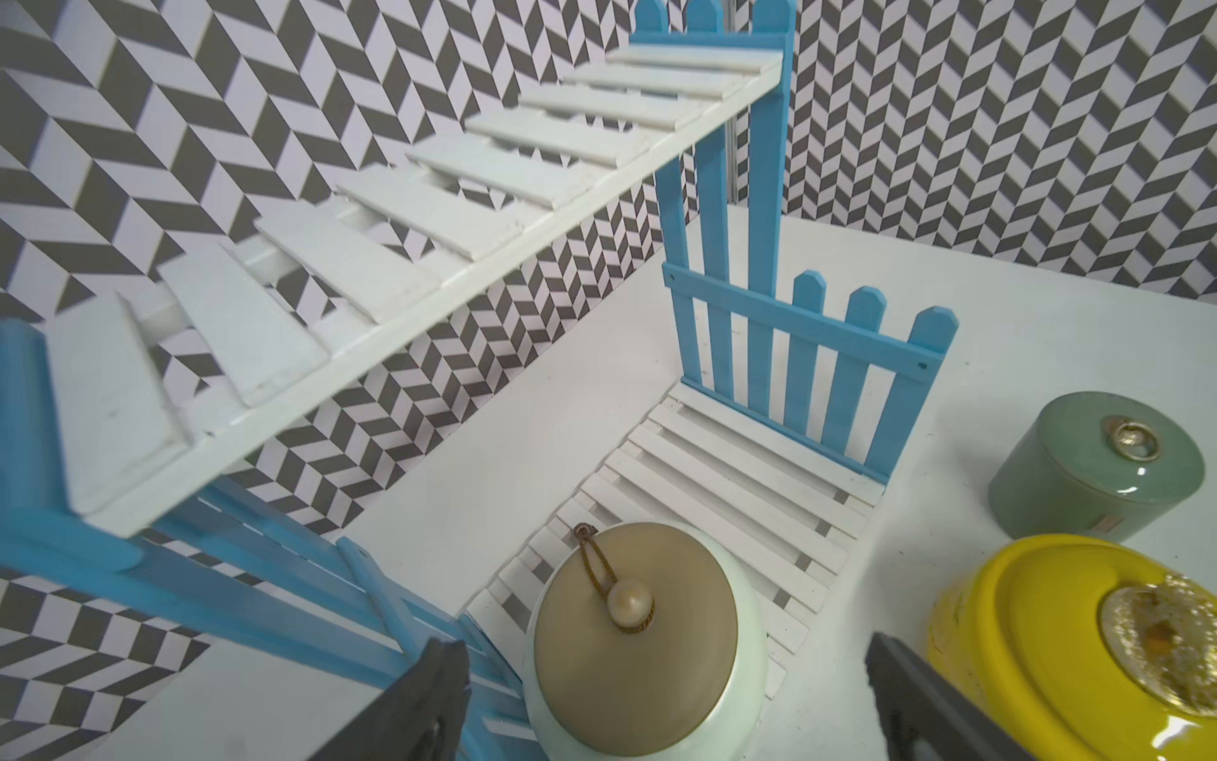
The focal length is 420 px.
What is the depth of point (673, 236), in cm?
33.8
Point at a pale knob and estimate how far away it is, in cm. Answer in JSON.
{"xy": [631, 600], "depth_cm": 20.4}
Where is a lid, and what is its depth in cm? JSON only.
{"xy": [631, 683], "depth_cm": 19.7}
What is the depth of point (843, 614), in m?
0.304
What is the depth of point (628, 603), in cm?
20.4
